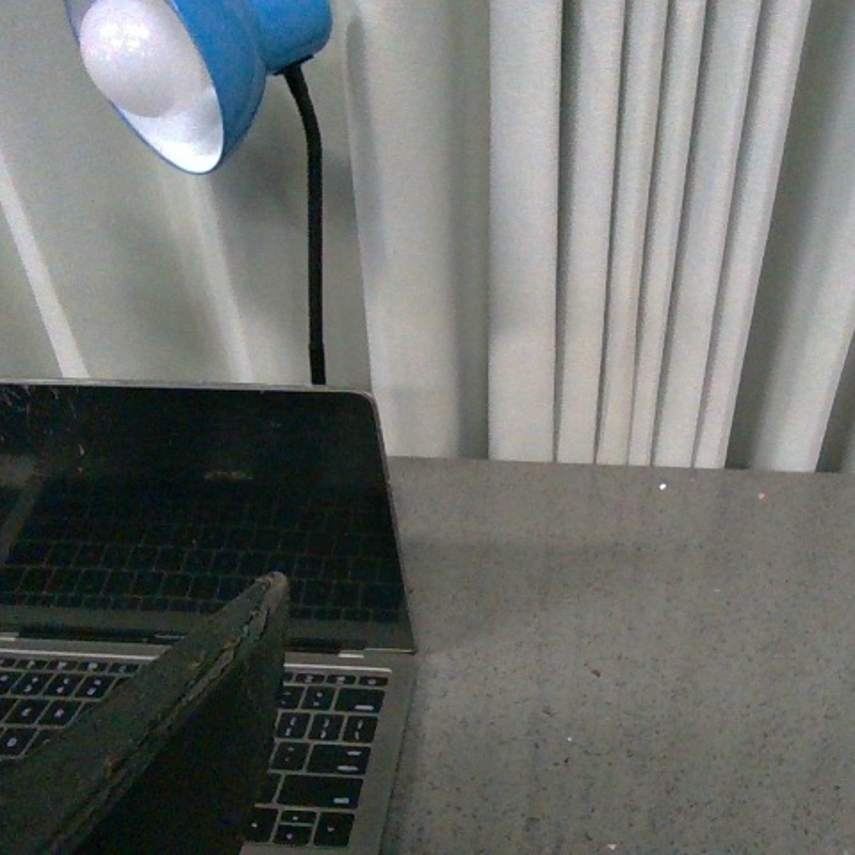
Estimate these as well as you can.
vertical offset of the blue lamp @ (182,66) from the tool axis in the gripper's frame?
It's 54 mm up.
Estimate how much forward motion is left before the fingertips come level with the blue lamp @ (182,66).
Around 319 mm to go.
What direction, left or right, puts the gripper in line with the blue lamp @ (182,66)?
left
